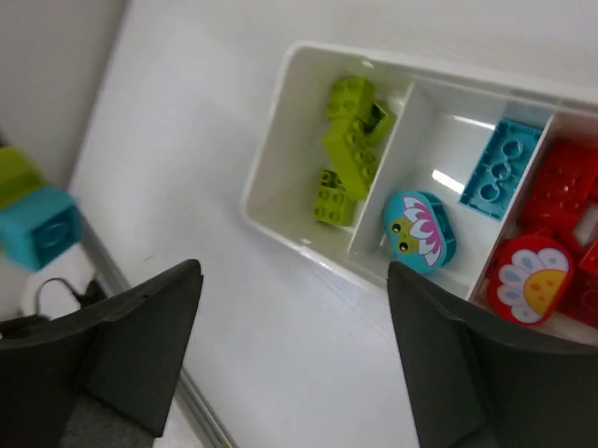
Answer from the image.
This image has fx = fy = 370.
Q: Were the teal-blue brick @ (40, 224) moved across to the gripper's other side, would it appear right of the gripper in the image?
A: Yes
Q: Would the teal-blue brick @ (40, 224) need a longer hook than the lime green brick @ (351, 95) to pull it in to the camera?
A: No
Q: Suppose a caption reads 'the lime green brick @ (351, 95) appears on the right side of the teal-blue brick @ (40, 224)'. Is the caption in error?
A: No
